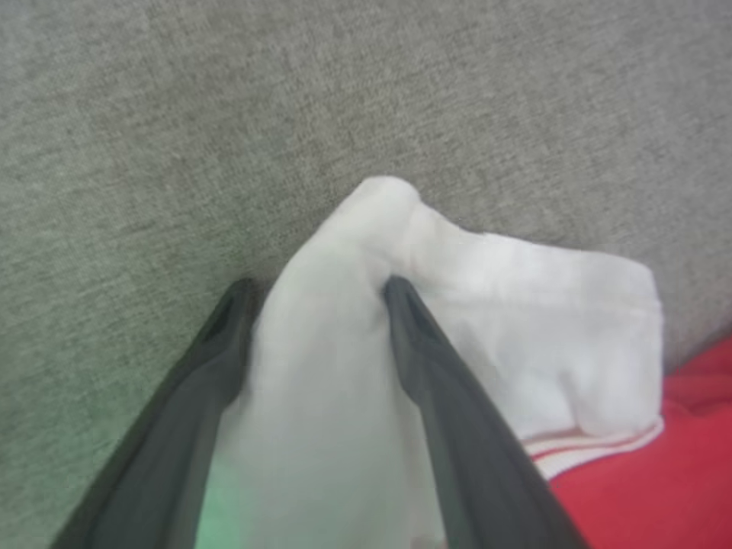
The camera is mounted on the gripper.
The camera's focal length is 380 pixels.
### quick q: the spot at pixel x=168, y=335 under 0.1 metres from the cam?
Yes

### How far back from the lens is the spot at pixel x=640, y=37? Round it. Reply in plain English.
Around 0.09 metres.

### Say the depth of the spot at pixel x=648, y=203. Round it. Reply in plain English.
Looks like 0.10 metres.

